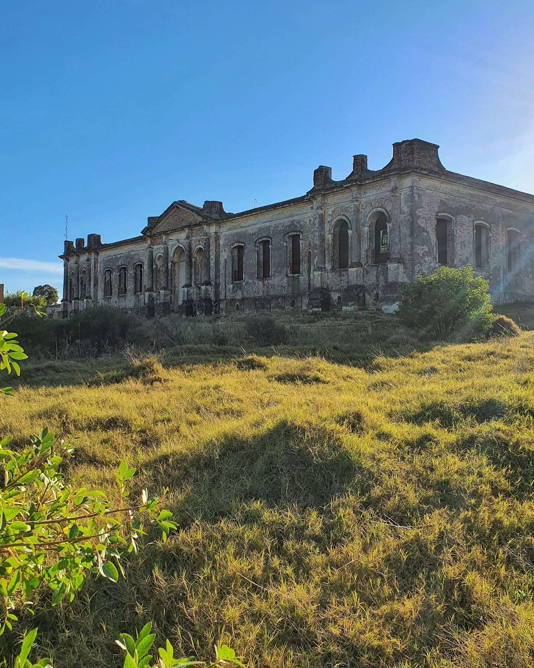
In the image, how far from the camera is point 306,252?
22.7 m

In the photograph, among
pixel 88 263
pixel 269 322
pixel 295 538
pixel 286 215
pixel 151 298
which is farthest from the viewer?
pixel 88 263

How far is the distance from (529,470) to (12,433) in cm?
551

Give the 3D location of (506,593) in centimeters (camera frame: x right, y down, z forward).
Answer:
(147, 159, 312)

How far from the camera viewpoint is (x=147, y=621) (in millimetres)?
3088

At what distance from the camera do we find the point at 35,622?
3.14 meters

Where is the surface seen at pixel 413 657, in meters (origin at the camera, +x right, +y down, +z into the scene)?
(0.77, 1.71, 2.71)

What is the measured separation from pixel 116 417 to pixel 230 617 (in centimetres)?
395

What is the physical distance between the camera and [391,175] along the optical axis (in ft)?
62.3

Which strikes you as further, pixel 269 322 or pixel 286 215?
pixel 286 215

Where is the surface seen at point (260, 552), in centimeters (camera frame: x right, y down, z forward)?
(-4, 150, 353)

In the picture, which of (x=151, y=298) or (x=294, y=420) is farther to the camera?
(x=151, y=298)

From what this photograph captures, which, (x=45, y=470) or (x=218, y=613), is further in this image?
(x=218, y=613)

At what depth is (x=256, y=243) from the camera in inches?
990

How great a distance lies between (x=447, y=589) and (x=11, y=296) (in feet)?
97.4

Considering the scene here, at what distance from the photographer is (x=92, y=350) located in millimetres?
14866

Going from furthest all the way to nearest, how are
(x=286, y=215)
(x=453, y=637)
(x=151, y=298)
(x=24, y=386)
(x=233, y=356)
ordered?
(x=151, y=298) → (x=286, y=215) → (x=233, y=356) → (x=24, y=386) → (x=453, y=637)

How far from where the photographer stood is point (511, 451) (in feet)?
15.7

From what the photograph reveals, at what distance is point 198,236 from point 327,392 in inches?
875

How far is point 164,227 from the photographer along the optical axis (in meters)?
30.6

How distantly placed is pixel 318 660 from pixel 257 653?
1.08 ft

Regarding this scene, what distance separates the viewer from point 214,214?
27426 mm

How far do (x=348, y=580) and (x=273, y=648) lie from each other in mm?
669
